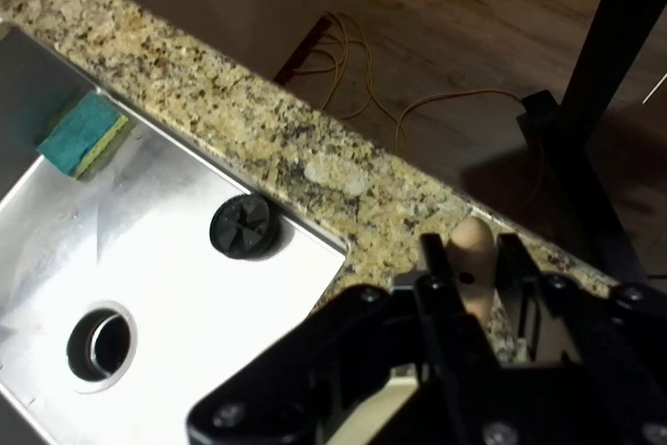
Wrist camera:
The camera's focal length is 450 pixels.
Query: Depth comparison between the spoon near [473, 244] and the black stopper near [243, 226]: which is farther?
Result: the black stopper
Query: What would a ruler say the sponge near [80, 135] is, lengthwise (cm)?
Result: approximately 11.4 cm
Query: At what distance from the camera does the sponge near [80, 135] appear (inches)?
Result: approximately 25.1 in
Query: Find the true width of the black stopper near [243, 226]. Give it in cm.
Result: approximately 8.8 cm
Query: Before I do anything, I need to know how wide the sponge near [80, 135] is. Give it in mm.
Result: approximately 80 mm
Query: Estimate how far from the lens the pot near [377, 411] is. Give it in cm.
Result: approximately 32.5 cm
